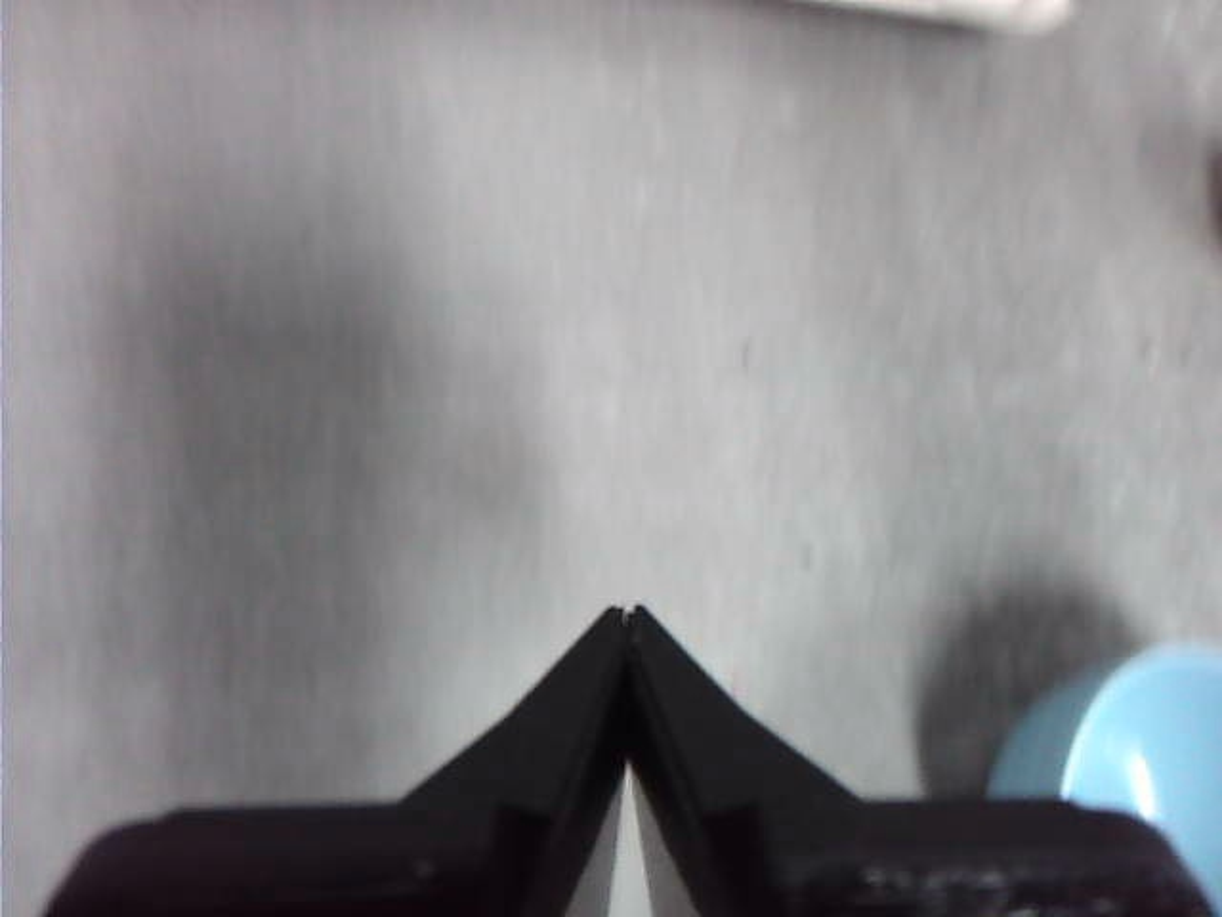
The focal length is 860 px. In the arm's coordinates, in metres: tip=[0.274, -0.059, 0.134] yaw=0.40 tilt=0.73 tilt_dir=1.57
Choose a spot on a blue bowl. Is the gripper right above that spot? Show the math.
Blue bowl: at (1127, 740)
Spot straight below the gripper: (477, 699)
Error right in the image ≈ 0.232 m
Error up in the image ≈ -0.013 m
Image right, in the arm's axes = (cos(yaw), sin(yaw)) = (cos(0.40), sin(0.40)) = (0.921, 0.389)
Image up, in the arm's axes = (-sin(yaw), cos(yaw)) = (-0.389, 0.921)
Move = error right * image right + error up * image up = 0.232 * (0.921, 0.389) + (-0.013) * (-0.389, 0.921) = (0.219, 0.078) m
New position = tip + move = (0.274, -0.059) + (0.219, 0.078) = (0.493, 0.019) m
Length of the move = sqrt(0.219^2 + 0.078^2) = 0.232 m
Lined up (within 0.02 m)? 0.232 >= 0.02, so no
